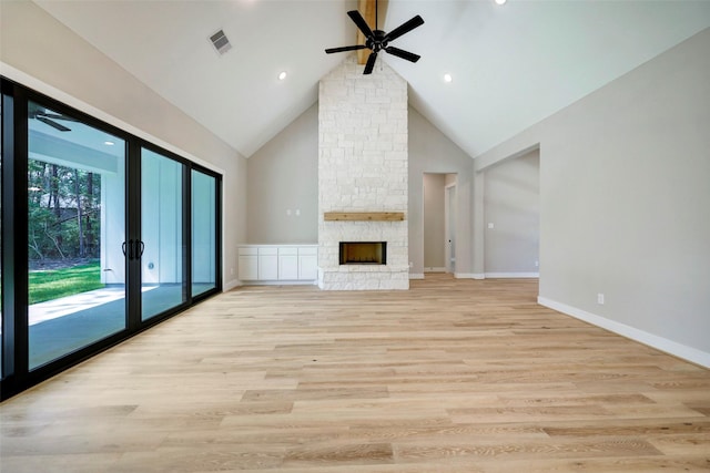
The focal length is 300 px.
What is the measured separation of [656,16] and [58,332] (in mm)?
5880

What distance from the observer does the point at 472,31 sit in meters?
4.08

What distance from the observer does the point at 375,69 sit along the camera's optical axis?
19.5 ft

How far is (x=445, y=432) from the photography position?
1597 millimetres

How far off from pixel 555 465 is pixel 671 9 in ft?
11.5

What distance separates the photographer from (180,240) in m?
4.26

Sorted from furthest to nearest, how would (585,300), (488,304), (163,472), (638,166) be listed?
(488,304), (585,300), (638,166), (163,472)

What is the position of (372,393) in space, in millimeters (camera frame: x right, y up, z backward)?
(112, -1025, -1980)

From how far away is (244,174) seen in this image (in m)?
6.51

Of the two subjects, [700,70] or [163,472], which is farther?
[700,70]

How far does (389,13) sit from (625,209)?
13.6 ft

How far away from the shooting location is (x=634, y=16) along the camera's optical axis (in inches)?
105

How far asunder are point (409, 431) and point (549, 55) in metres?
4.19

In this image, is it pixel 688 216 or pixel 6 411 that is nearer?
pixel 6 411

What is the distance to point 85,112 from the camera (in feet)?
8.19

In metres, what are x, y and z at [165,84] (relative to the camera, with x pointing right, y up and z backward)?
(-2.09, 1.68, -3.36)

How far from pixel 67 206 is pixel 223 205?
110 inches

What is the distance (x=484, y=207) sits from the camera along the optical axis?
7.11 m

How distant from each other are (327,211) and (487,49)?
3.55 meters

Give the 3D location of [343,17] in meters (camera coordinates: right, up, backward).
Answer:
(-0.17, 3.24, -4.48)

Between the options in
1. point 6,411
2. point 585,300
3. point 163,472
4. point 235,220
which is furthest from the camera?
point 235,220

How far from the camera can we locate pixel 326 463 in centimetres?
139

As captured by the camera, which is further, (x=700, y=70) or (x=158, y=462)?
(x=700, y=70)
